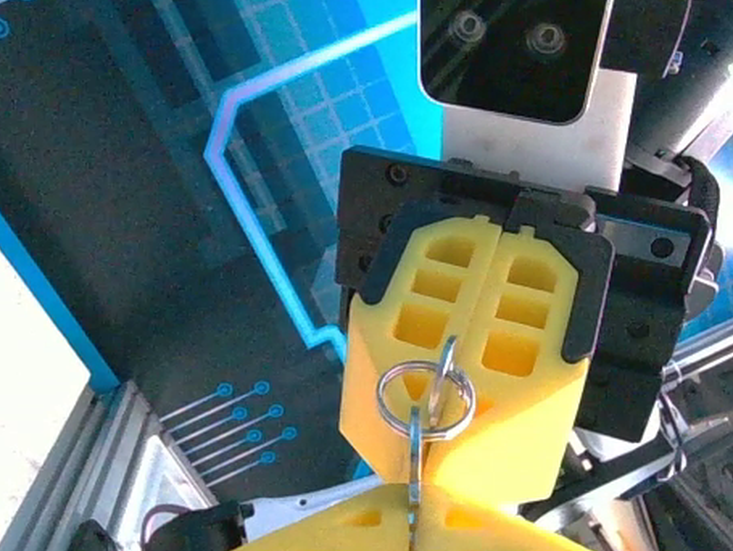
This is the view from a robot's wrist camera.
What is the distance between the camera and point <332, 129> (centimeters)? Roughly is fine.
67 cm.
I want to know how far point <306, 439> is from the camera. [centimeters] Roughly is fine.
79 cm or so.
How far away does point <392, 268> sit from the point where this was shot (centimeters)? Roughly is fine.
The camera is 14 cm from point <392, 268>.
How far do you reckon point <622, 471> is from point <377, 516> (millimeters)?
I'd say 415 mm.
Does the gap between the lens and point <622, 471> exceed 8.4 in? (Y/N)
Y
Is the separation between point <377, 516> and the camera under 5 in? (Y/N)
Y
